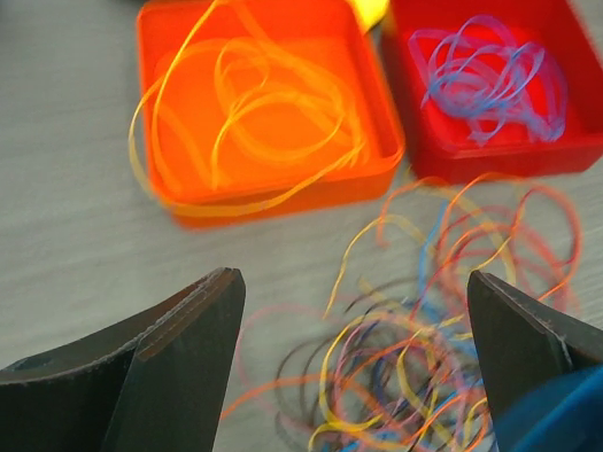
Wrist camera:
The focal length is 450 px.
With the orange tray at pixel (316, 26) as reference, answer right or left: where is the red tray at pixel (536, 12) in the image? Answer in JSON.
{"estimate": "right"}
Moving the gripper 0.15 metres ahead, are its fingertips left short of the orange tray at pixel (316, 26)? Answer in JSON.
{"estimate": true}
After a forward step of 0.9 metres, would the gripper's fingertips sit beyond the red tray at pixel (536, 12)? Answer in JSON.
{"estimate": true}
